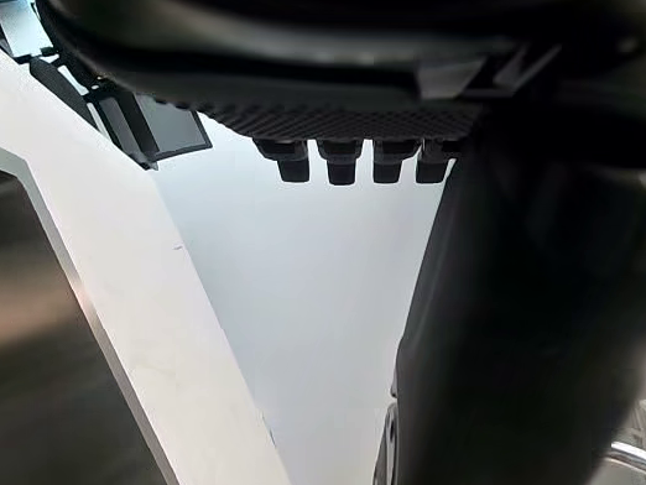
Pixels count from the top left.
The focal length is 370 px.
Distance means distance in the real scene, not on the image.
Prompt: how far apart point <436, 470> and point <448, 418>
Response: Approx. 1.2cm.

Prompt: Quick check: how far is point <406, 464> from point <307, 124>?
Response: Approx. 6.6cm.

Prompt: Estimate, in the real 3D scene, the distance from point <500, 170> to point <93, 260>.
Response: Approx. 50.5cm.

Prompt: Point <93, 260> or point <448, 418>, which one's closer?
Response: Point <448, 418>.

Prompt: Which is the far one, point <406, 464> or point <500, 170>?
Response: Point <406, 464>.

